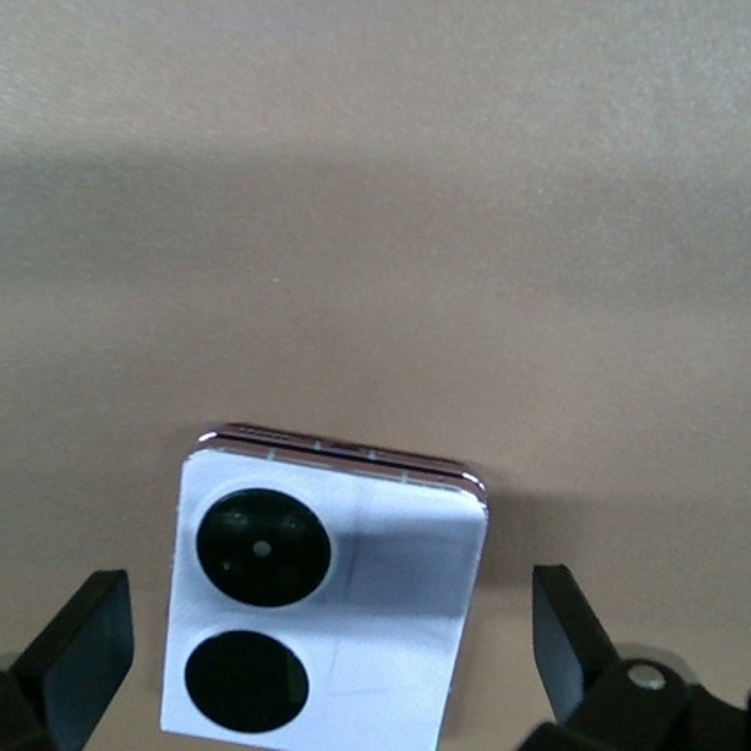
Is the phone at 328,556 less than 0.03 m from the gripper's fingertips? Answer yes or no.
Yes.
